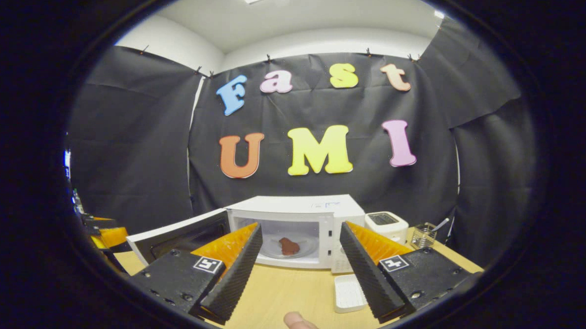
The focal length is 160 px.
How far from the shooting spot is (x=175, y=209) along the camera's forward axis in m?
0.744

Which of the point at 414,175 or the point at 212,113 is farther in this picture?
the point at 212,113

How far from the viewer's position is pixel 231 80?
105.7 centimetres

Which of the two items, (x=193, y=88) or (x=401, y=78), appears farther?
(x=193, y=88)

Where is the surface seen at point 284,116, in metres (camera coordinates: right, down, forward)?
(-0.053, -0.335, 0.930)

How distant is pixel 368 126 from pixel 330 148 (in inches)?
10.79

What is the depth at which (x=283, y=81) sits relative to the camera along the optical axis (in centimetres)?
96.7

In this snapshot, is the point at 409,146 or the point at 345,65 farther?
the point at 345,65

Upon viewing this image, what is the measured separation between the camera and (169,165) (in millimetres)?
773

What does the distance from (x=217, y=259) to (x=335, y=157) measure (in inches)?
31.91

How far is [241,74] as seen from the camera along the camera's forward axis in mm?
1047

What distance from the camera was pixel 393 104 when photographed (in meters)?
0.778

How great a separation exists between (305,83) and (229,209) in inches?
37.98

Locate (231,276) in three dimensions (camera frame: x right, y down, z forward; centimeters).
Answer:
(-3.6, 7.5, 6.6)

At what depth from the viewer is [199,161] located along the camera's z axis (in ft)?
3.049

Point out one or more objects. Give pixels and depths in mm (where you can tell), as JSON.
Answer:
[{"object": "shallow white container", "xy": [349, 292]}, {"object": "toaster", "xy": [385, 226], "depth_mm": 421}, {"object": "white microwave", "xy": [298, 206], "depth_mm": 473}]

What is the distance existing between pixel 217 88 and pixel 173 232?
1.276m

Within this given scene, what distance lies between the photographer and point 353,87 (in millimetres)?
864
